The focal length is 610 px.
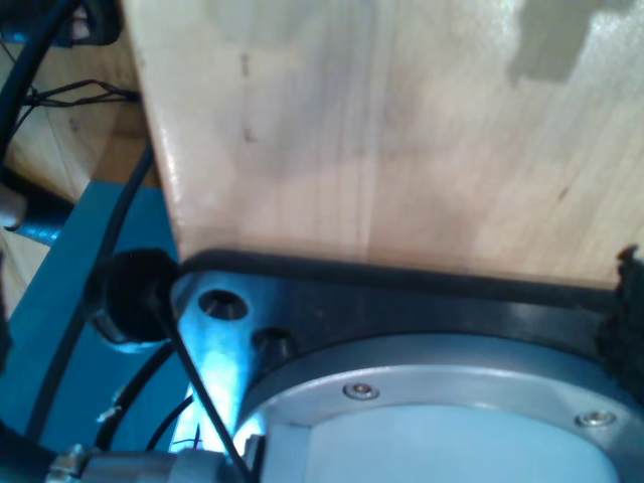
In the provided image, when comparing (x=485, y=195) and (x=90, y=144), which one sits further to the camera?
(x=90, y=144)

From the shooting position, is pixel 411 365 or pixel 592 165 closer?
pixel 592 165

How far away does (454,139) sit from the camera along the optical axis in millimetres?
111

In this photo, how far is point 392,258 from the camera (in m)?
0.136

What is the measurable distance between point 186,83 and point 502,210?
65 millimetres

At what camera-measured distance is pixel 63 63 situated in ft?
3.858

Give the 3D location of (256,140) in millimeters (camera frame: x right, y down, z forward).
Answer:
(-12, -20, 117)

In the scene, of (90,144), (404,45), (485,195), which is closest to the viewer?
(404,45)

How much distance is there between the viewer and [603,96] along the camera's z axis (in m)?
0.102

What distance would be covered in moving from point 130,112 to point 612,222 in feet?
3.959

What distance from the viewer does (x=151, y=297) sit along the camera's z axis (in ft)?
0.504

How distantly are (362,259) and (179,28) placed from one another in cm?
6.2

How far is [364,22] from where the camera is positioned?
98 mm

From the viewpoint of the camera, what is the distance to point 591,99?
103 millimetres

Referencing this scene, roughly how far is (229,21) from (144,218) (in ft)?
3.711

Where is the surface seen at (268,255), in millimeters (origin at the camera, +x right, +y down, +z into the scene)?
(-12, 2, 140)

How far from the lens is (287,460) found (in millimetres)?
158

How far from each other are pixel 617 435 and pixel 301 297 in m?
0.083

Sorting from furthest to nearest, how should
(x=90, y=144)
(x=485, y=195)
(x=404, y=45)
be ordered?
(x=90, y=144) > (x=485, y=195) > (x=404, y=45)

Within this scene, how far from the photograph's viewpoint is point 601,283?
0.439ft

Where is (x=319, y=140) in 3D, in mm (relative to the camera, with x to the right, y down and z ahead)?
(0, -20, 115)

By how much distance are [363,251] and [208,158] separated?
0.128 ft

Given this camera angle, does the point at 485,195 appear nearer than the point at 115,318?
Yes
